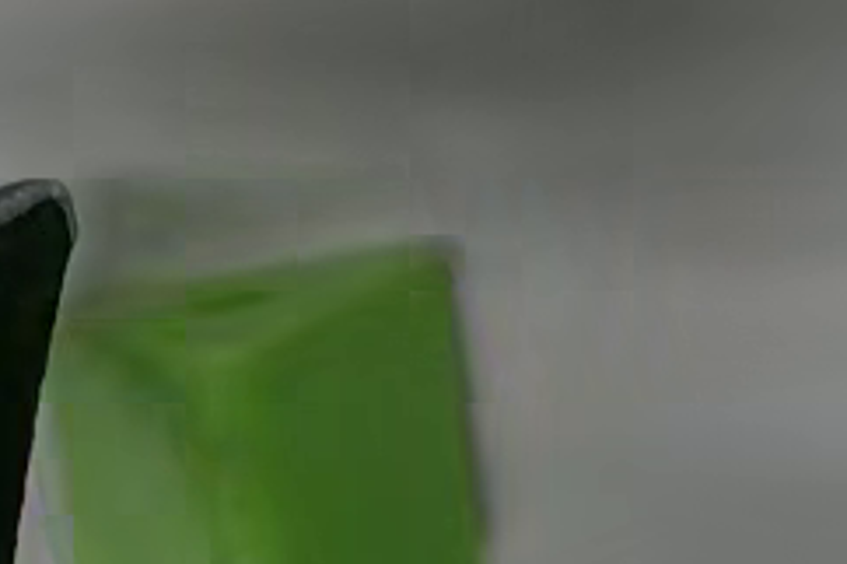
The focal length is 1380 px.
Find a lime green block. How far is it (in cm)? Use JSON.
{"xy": [257, 457], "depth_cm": 9.2}
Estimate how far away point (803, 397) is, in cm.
11.3
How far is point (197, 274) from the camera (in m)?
0.110
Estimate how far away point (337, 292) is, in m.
0.104
